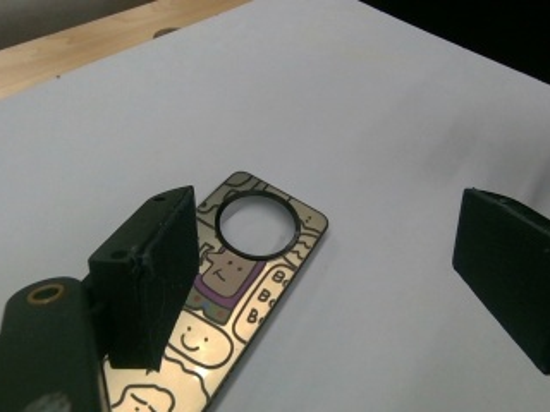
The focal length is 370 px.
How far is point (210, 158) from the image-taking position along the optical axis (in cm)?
29.4

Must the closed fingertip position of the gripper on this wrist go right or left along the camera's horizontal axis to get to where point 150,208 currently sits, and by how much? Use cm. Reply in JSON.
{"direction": "left", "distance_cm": 4.3}

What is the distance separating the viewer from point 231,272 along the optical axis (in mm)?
219

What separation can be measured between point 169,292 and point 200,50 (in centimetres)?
36.4

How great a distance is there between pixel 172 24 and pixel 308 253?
0.368 m

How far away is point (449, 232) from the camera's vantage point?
276 millimetres

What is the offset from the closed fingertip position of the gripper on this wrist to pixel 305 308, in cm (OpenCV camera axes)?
(0.4, 6.0, 11.4)

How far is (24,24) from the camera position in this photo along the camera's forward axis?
1.448 m

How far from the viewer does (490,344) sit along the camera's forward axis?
0.734 feet

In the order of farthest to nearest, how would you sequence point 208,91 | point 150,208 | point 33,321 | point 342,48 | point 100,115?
point 342,48 > point 208,91 > point 100,115 > point 150,208 > point 33,321

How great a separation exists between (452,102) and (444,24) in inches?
12.52

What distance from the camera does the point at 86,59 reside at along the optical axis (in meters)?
0.393

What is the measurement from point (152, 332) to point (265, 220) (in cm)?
19.2

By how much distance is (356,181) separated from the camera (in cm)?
29.9

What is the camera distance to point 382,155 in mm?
323

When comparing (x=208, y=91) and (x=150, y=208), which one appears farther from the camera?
(x=208, y=91)

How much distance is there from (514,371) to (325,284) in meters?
0.123

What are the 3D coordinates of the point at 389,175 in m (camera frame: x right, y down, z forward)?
(0.095, -0.025, 0.307)

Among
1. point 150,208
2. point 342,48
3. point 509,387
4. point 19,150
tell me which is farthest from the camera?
point 342,48

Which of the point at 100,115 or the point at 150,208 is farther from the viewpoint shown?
the point at 100,115

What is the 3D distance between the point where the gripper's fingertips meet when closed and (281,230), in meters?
0.149

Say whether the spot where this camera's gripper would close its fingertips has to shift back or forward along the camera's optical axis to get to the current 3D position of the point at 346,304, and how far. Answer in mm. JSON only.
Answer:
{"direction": "forward", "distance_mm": 118}

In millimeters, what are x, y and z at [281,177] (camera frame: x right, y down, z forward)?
(5, -22, 290)

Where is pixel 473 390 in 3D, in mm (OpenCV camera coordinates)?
(112, 105, 205)

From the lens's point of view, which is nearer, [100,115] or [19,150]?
[19,150]

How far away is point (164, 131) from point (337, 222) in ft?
0.519

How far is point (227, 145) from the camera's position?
306 mm
